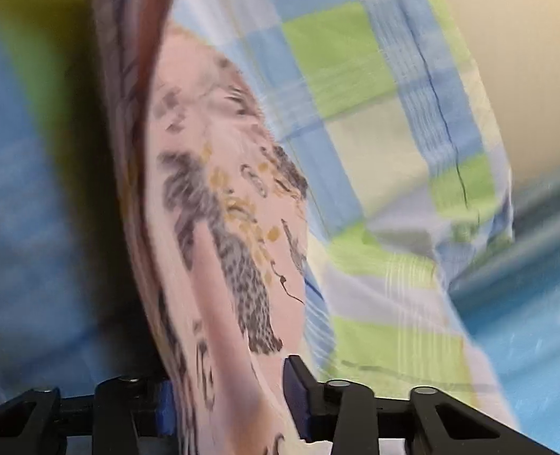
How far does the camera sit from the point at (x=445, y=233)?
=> Approx. 663 millimeters
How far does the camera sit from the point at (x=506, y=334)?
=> Approx. 674 millimeters
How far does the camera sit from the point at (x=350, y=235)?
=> Approx. 644 millimeters
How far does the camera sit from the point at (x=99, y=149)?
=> Approx. 146 millimeters
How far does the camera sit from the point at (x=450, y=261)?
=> Approx. 652 millimeters
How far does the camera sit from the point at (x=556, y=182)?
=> Approx. 927 millimeters
